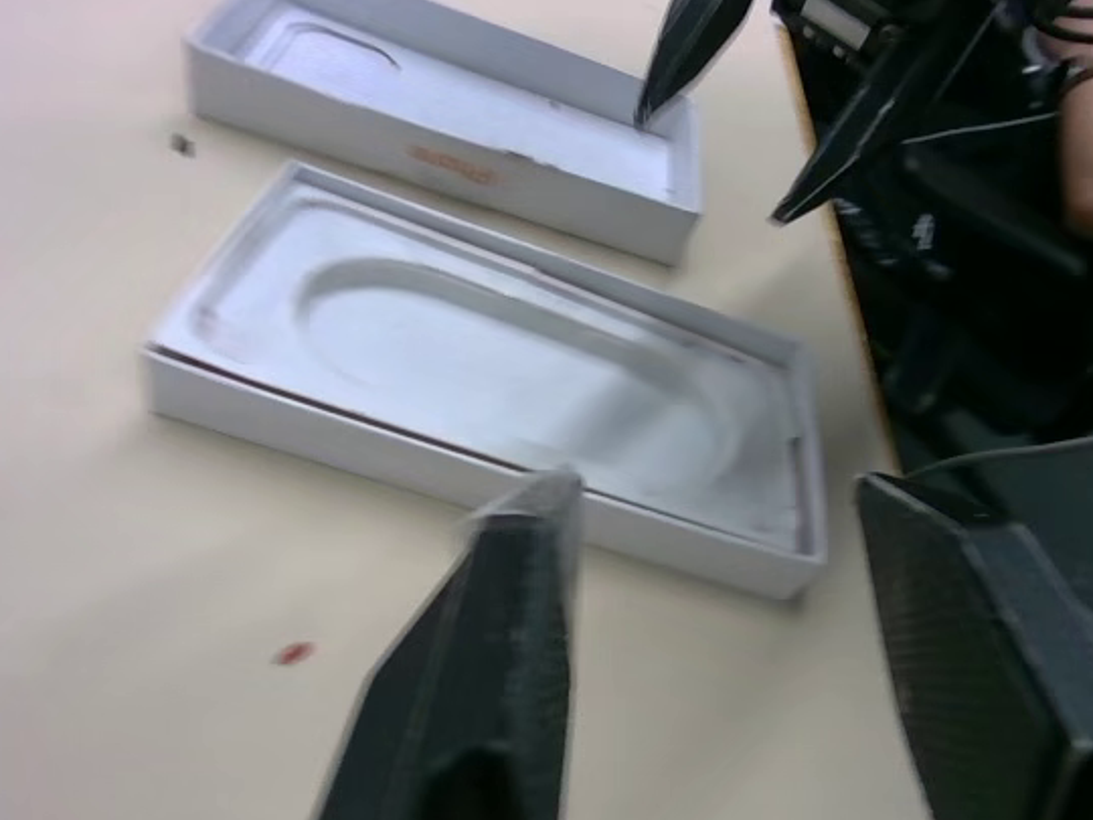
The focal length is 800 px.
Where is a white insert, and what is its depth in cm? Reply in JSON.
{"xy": [492, 349], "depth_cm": 24.6}
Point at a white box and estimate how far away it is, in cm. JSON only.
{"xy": [391, 450], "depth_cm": 19.9}
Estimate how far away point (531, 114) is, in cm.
34.1
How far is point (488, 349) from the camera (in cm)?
24.5
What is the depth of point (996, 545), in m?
0.074
